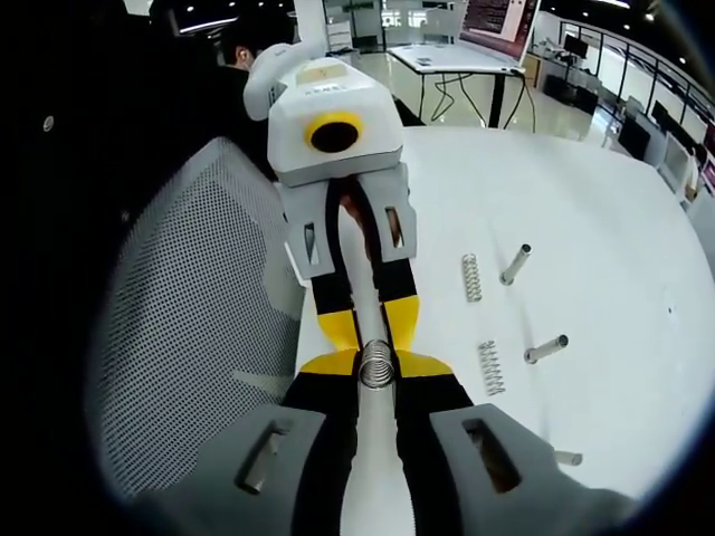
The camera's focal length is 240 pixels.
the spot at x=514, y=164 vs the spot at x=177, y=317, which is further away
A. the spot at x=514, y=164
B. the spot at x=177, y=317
A
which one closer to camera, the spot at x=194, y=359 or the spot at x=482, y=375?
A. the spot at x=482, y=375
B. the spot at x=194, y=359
B
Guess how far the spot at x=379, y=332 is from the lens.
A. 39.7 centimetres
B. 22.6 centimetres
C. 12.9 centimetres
B
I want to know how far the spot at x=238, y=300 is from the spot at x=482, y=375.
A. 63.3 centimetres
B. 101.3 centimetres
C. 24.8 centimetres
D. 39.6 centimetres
C
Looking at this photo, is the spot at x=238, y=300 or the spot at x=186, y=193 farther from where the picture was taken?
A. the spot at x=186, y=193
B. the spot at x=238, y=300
B
